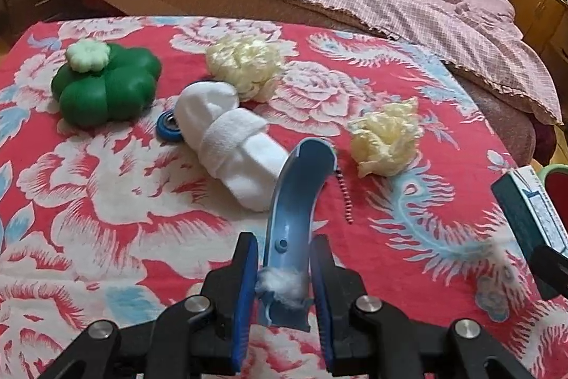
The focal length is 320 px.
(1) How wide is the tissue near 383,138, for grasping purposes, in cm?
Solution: 5.3 centimetres
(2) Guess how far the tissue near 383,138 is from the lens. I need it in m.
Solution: 0.223 metres
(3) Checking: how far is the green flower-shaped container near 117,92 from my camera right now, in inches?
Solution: 8.2 inches
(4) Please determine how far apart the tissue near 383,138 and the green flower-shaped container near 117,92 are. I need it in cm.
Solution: 19.4 centimetres
